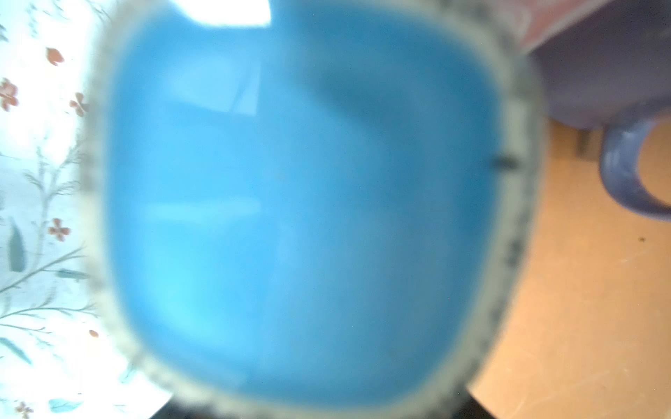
In camera coordinates, the surface at (548, 225) has a depth of 4.8 inches.
The surface at (552, 127) lies at roughly 4.5 inches from the camera.
From the look of it, the surface at (591, 135) is 4.5 inches from the camera.
The estimated distance from the surface at (539, 349) to the surface at (591, 135) is 4.3 inches.
Looking through the camera, the surface at (592, 261) is about 4.8 inches away.
The camera is separated from the surface at (571, 135) by 4.5 inches.
Relative to the camera, the surface at (539, 349) sits at a depth of 5.2 inches.
